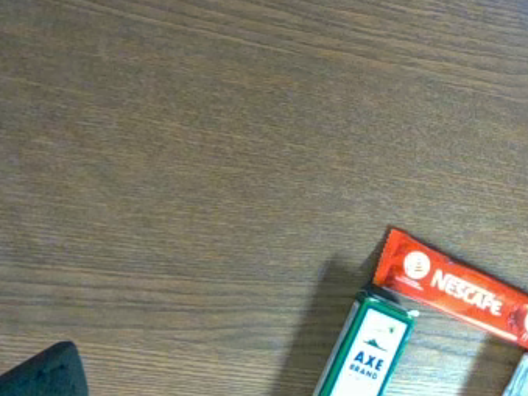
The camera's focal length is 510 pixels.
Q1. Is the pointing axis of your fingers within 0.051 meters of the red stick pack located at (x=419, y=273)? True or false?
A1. False

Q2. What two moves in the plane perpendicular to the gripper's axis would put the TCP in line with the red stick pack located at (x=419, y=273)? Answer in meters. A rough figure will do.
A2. 0.06 meters right; 0.10 meters down

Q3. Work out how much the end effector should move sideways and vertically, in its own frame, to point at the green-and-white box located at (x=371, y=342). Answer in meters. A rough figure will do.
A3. 0.03 meters right; 0.12 meters down

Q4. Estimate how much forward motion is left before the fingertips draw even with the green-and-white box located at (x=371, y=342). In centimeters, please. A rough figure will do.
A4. 14 centimeters

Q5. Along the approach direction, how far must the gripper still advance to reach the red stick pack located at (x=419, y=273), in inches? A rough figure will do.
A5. 7 inches

